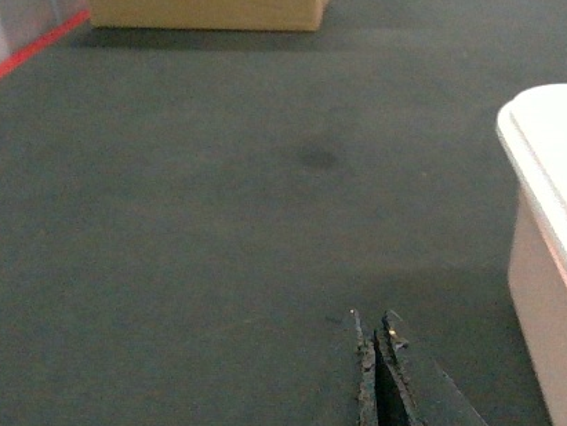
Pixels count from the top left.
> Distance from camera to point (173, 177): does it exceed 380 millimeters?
Yes.
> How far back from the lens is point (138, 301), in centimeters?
47.1 centimeters.
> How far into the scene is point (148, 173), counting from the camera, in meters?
0.651 meters.
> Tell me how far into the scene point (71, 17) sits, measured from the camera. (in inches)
49.1 inches.
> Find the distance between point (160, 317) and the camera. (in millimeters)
453 millimeters.
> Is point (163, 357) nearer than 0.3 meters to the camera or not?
No.
